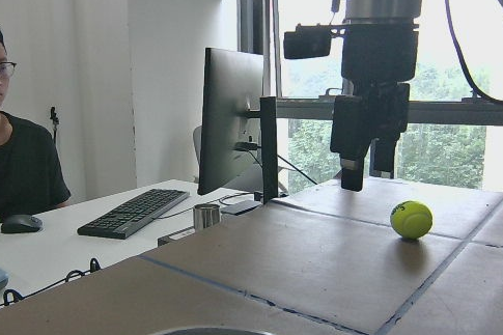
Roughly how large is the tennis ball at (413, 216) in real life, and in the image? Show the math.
Physical size ≈ 6.4 cm
Edges: (397, 233), (425, 205)
Size in pixels = √((425 − 397)² + (233 − 205)²) = 40 px
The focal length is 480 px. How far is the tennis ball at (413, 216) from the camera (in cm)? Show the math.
Depth = focal length × physical size / size in pixels = 480 × 6.4 / 40 = 76.8 cm
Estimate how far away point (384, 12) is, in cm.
44.9
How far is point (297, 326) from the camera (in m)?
0.568
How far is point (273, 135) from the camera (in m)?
1.215
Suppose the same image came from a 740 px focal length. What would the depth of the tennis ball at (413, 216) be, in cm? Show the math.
Depth = focal length × physical size / size in pixels = 740 × 6.4 / 40 = 118.4 cm
